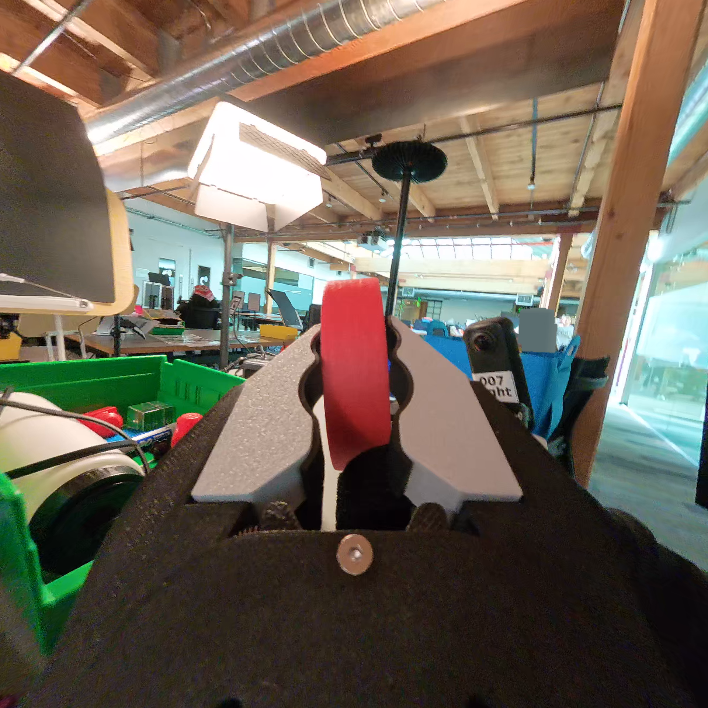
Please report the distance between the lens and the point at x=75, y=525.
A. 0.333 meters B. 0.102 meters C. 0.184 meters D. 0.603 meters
C
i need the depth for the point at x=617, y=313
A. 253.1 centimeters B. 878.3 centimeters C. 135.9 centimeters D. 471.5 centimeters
C
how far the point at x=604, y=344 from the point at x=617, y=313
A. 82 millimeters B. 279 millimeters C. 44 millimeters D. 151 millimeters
D
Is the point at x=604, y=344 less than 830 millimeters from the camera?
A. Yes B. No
B
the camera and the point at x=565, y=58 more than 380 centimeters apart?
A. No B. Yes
A
